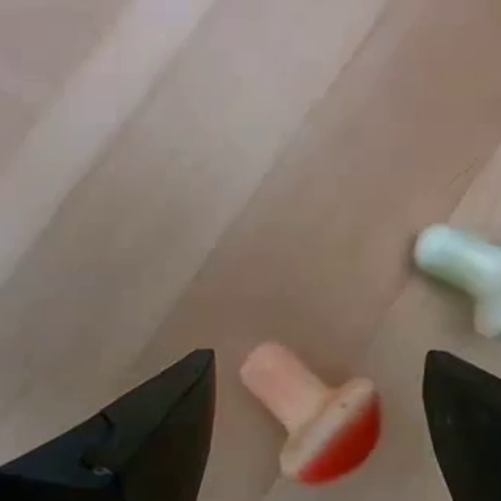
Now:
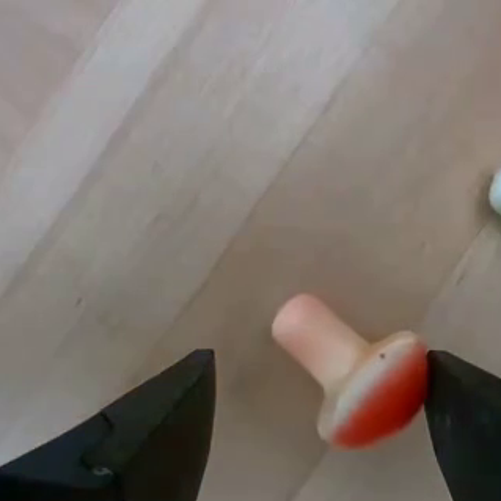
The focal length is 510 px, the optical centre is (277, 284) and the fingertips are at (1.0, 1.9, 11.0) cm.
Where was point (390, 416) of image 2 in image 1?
[348, 457]
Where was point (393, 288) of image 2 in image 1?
[333, 336]
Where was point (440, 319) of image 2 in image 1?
[377, 363]
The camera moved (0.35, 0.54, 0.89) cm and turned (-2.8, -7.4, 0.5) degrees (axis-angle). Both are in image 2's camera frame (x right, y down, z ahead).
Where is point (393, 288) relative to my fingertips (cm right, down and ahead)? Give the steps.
Match in image 1: (333, 336)
Lens distortion: small
Without the rotation = (333, 336) rotated by (2.8, 7.4, -0.5) degrees = (401, 311)
Disparity in y = 311 - 288 = 23 px
Pixels from centre = 311 - 284 = 27 px
Depth = (focal length * move down - pixels from centre * move ahead) / disparity = (510 * 0.54 - 27 * 0.89) / 23 = (275.4 - 24.03) / 23 = 251.37 / 23 = 10.9 cm
Right of the camera = (x - centre x) * depth / focal length = (393 - 277) * 10.9 / 510 = 2.5 cm
Down from the camera = (y - centre y) * depth / focal length = (288 - 284) * 10.9 / 510 = 0.1 cm
Offset = (right, down, depth) - fingertips = (2.5, 0.1, 10.9) - (1.0, 1.9, 11.0) = (1.5, -1.8, -0.1) cm
Would the fingertips close on that exact spot? maybe
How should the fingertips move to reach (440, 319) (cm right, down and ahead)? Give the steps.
Match in image 1: (377, 363)
Lens distortion: small
Without the rotation = (377, 363) rotated by (2.8, 7.4, -0.5) degrees = (447, 339)
Disparity in y = 339 - 319 = 20 px
Pixels from centre = 339 - 284 = 55 px
Depth = (focal length * move down - pixels from centre * move ahead) / disparity = (510 * 0.54 - 55 * 0.89) / 20 = (275.4 - 48.95) / 20 = 226.45 / 20 = 11.3 cm
Right of the camera = (x - centre x) * depth / focal length = (440 - 277) * 11.3 / 510 = 3.6 cm
Down from the camera = (y - centre y) * depth / focal length = (319 - 284) * 11.3 / 510 = 0.8 cm
Offset = (right, down, depth) - fingertips = (3.6, 0.8, 11.3) - (1.0, 1.9, 11.0) = (2.6, -1.1, 0.3) cm
Would the fingertips close on that exact spot? maybe
